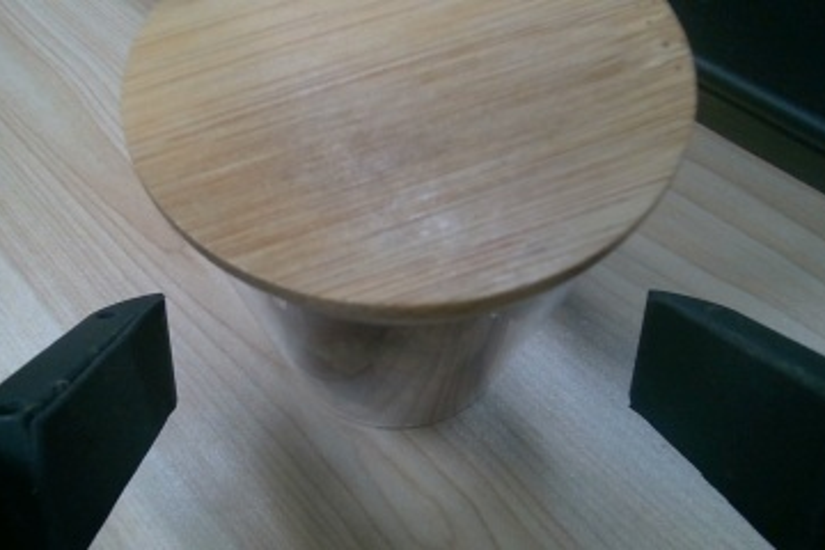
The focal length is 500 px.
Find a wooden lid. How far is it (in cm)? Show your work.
Location: (404, 154)
Endpoints: (134, 159), (677, 159)
Size in pixels = 677 - 134 = 543 px
True size: about 5.8 cm
Depth = focal length * true size / size in pixels = 500 * 5.8 / 543 = 5.3 cm
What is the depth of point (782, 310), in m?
0.130
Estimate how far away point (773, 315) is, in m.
0.130
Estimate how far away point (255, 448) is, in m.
0.123
